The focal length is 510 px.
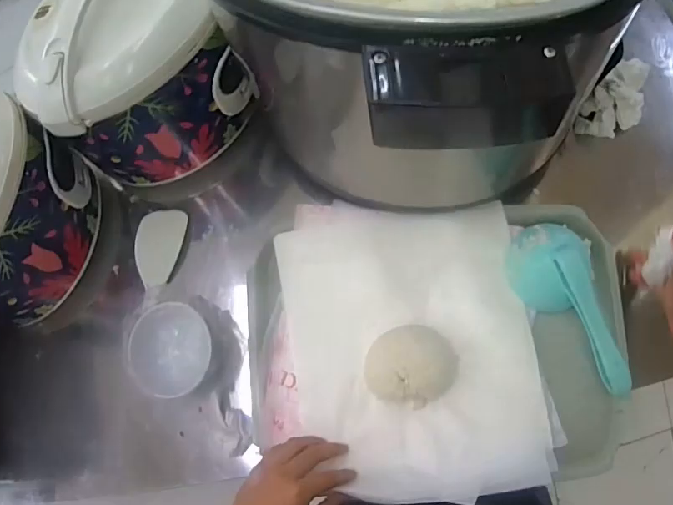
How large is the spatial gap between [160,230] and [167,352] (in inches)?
5.83

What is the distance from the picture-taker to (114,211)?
0.658 m

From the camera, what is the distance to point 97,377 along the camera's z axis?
1.890ft

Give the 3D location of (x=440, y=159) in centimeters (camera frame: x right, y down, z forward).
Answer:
(10.5, -9.8, 52.1)

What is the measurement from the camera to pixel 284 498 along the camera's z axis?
416 mm

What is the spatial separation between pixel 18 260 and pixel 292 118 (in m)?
0.321

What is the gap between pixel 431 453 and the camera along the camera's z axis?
0.476 meters

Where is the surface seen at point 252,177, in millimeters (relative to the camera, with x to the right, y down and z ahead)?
(-120, -108, 720)

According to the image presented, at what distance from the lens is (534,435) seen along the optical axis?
46.7cm

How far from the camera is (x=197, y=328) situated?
1.642 feet

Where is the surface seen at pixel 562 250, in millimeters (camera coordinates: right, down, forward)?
(225, -7, 480)

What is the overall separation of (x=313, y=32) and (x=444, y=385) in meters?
0.365

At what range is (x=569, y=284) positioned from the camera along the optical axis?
1.556 ft

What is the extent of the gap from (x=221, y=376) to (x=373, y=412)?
17.3 cm

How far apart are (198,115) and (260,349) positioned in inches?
10.21

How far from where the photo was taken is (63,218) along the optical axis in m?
0.517

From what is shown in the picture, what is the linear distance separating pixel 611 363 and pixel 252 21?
0.448 metres

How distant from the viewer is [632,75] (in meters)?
0.553
